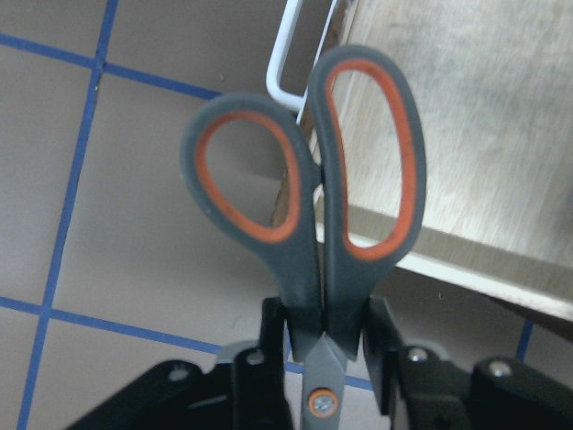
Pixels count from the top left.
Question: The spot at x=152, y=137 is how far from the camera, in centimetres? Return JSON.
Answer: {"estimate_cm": 40.9}

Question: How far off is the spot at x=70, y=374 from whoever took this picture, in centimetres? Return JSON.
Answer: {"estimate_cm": 42.6}

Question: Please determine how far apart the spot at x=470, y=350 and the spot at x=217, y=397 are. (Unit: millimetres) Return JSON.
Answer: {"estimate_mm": 402}

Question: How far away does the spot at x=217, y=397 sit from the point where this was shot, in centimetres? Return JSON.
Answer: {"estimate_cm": 8.7}

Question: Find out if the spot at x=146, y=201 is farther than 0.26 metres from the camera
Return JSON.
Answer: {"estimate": true}

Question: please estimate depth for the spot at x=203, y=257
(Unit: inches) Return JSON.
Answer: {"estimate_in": 16.4}

